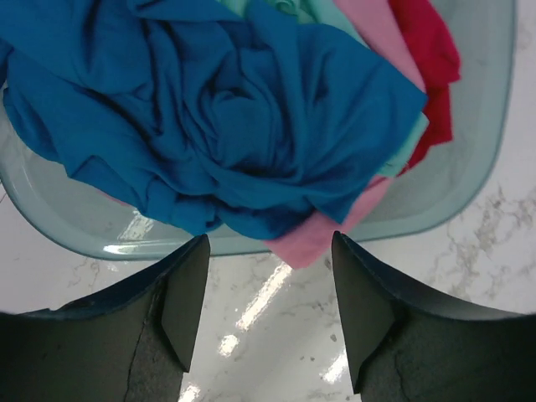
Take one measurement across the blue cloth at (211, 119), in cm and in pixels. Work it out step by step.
Actual size ≈ 26.5 cm
Endpoints: (10, 119), (415, 119)
Apparent size = 415 - 10 = 405 px
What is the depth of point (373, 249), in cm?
34.2
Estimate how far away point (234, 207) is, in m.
0.22
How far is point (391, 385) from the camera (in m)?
0.08
